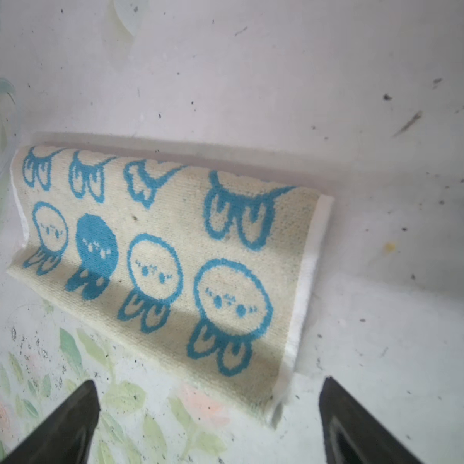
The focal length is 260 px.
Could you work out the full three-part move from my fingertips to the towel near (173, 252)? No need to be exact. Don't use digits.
Twenty-one millimetres to the left, ten millimetres up, eighty-four millimetres forward
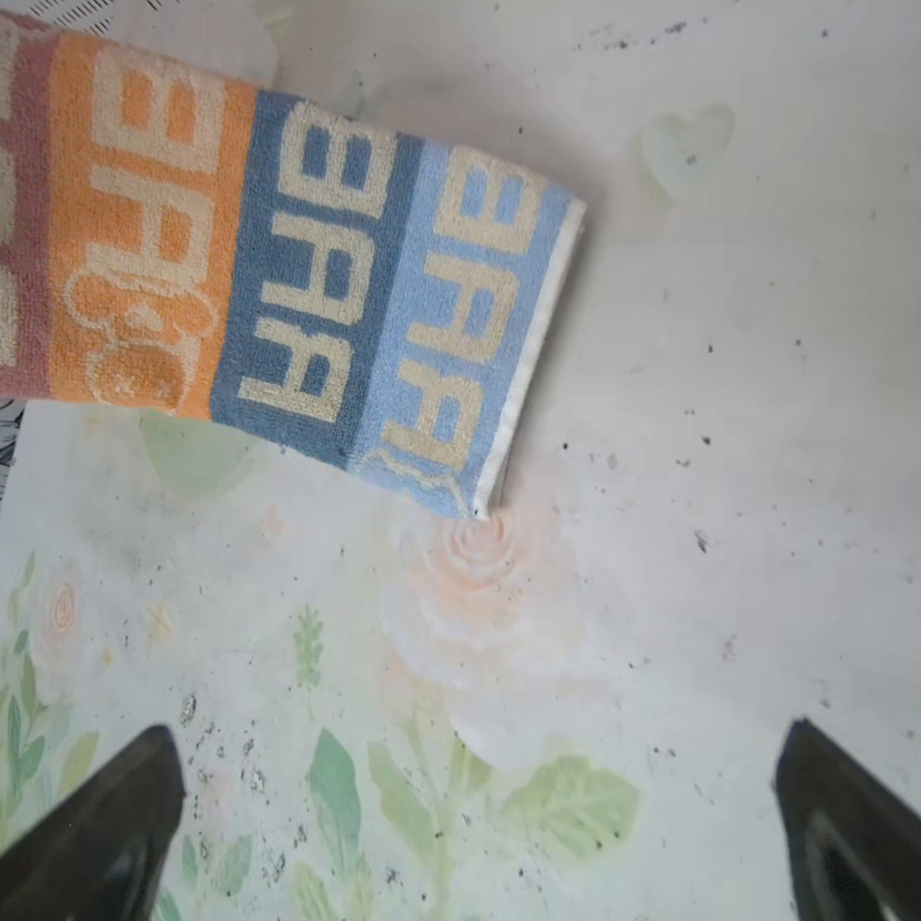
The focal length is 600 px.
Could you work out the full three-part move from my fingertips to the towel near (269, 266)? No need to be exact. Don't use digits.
Seventy-nine millimetres to the left, twenty-eight millimetres up, one hundred seventy-seven millimetres forward
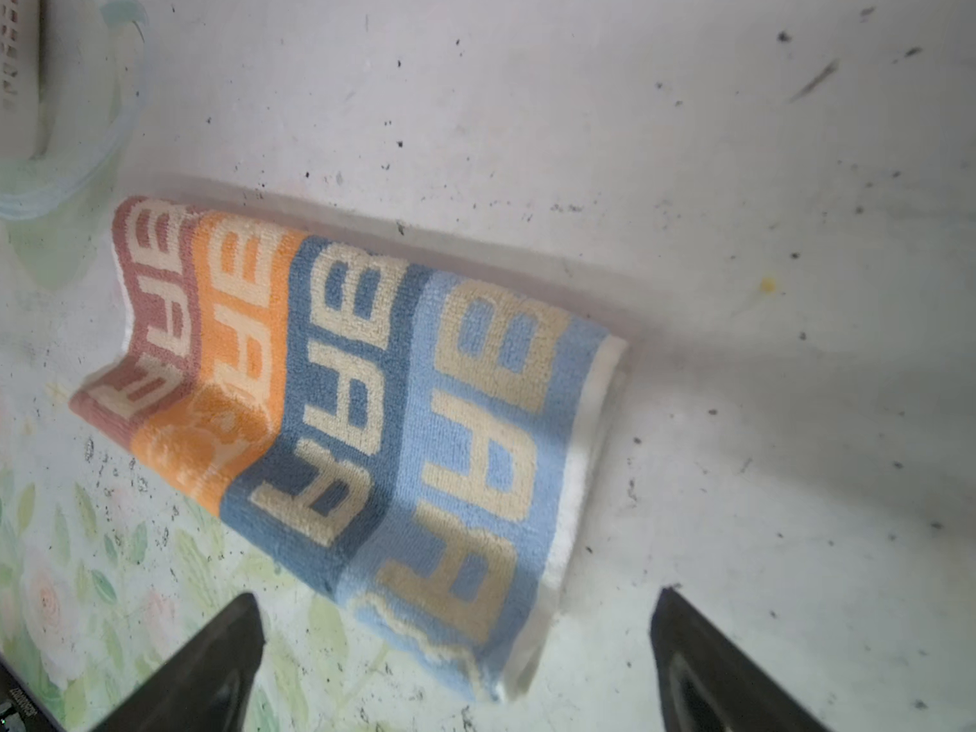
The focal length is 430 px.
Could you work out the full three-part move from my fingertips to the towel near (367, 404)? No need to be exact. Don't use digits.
Thirty-three millimetres to the left, zero millimetres up, eighty-four millimetres forward
